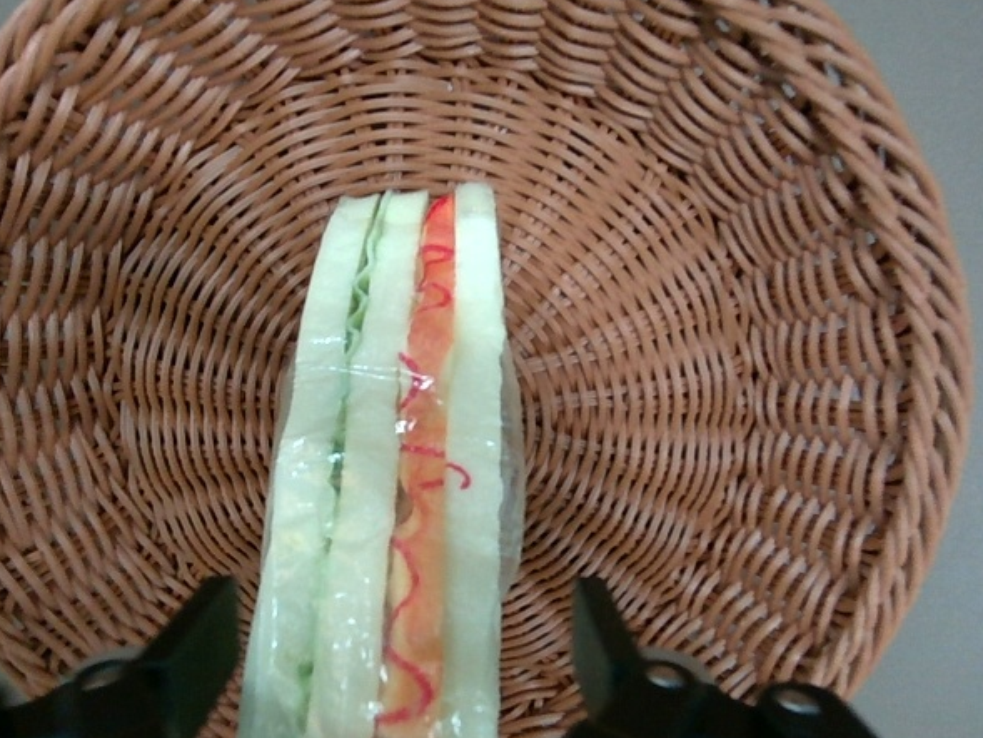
Operator question: how far should I jog the arm left/right and up/down to center on the sandwich located at (396, 498), in millimeters?
Answer: 1 to the left and 33 up
What is the distance between the camera and the sandwich located at (396, 498), in millimeters?
Answer: 136
